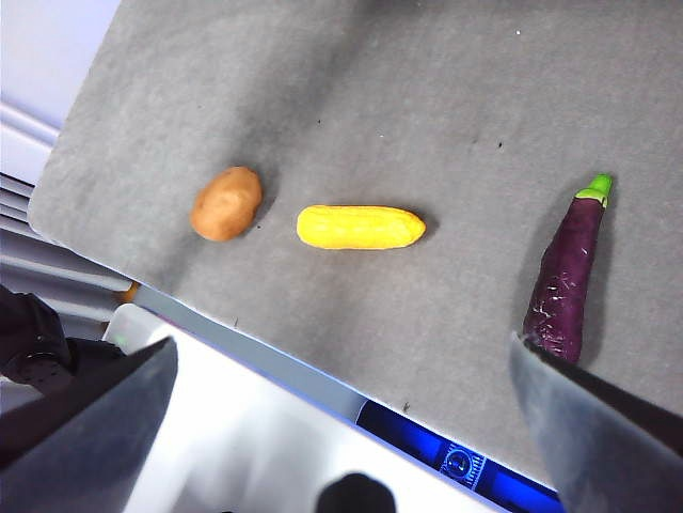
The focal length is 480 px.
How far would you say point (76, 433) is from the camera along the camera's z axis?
0.086 m

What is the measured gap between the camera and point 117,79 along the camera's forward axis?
31.46 inches

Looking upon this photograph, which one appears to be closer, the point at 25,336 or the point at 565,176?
the point at 565,176

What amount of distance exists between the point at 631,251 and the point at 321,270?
0.912 feet

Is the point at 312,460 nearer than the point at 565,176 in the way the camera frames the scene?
No

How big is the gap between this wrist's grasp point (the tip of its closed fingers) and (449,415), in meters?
0.309

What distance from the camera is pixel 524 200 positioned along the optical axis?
416 millimetres

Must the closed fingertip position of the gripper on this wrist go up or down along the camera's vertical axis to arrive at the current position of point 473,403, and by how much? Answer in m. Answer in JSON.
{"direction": "down", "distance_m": 0.092}

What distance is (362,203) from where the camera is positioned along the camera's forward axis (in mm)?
498

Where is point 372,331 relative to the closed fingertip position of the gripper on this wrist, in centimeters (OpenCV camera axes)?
(2.1, 4.3, 33.3)

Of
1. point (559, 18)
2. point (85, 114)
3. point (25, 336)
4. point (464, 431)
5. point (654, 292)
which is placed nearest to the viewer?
point (654, 292)

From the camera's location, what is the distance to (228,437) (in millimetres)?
506

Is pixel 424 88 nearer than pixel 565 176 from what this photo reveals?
No

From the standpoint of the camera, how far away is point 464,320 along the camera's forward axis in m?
0.415

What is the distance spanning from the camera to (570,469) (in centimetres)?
10.6

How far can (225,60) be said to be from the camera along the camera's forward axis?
0.673m

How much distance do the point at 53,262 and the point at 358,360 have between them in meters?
1.504

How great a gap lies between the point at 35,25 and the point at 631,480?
159.0cm

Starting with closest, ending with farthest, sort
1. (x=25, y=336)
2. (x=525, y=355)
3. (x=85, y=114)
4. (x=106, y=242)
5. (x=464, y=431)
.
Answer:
(x=525, y=355), (x=464, y=431), (x=25, y=336), (x=106, y=242), (x=85, y=114)

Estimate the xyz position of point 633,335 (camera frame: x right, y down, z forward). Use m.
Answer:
(0.206, 0.058, 0.352)

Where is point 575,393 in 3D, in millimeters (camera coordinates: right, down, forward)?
(48, 29, 103)

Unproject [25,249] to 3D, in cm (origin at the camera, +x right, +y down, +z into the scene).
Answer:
(-102.1, -1.8, 151.9)

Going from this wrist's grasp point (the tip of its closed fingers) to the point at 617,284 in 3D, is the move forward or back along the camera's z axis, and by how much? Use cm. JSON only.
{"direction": "forward", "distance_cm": 24.3}

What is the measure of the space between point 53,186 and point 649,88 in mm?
847

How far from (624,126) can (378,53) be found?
0.888ft

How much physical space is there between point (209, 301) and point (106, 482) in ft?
1.590

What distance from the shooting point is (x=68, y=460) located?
0.085m
